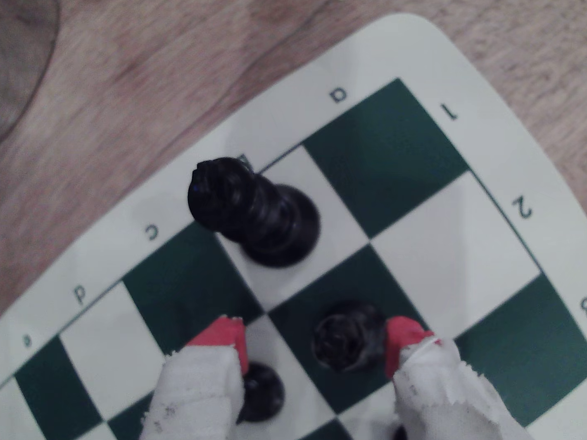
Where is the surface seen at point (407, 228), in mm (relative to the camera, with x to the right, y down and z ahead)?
(32, 2, 144)

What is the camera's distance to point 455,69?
14.9 centimetres

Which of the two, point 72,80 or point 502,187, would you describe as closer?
point 502,187

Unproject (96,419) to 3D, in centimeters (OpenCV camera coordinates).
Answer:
(-7.3, 7.1, 15.7)

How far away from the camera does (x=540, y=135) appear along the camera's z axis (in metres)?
0.14

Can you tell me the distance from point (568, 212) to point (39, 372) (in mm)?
195

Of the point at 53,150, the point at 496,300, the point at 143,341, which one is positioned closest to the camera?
the point at 496,300

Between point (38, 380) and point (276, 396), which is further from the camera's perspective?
point (38, 380)

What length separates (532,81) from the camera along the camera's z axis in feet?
0.47

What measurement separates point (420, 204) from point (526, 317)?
46mm

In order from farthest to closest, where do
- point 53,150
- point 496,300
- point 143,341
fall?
point 53,150 → point 143,341 → point 496,300

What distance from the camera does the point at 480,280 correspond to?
0.451ft

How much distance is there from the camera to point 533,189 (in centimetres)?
13.8

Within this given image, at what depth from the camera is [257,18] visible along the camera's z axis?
168 mm

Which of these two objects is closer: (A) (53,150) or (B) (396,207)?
(B) (396,207)

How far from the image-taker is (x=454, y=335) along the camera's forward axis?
0.14m

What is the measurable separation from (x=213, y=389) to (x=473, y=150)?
100 millimetres

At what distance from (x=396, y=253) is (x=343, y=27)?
78 millimetres

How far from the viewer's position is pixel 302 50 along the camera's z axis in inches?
6.38

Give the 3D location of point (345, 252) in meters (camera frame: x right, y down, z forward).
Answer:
(0.015, 0.009, 0.147)

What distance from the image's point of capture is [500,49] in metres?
0.15

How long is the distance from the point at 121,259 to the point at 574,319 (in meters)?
0.15

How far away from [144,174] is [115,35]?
0.216ft
